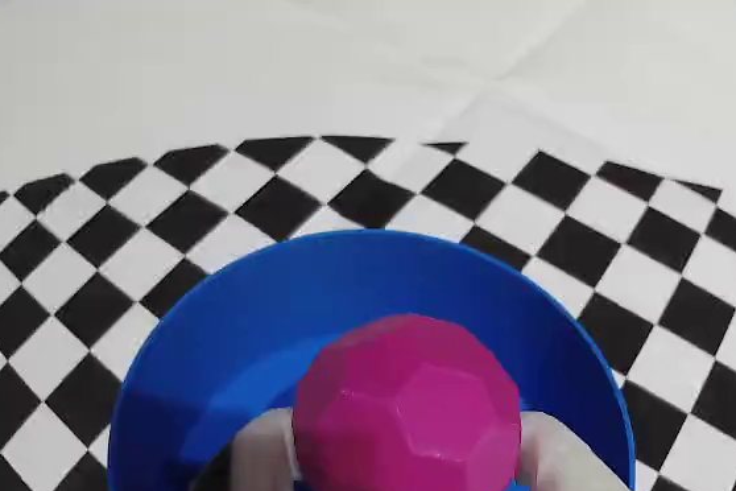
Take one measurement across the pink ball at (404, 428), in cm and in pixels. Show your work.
Actual size ≈ 3.6 cm
Opposite edges: (293, 428), (520, 428)
Apparent size = 520 - 293 = 227 px
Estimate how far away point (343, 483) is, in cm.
10.7
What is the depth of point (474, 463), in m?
0.106
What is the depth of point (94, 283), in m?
0.188
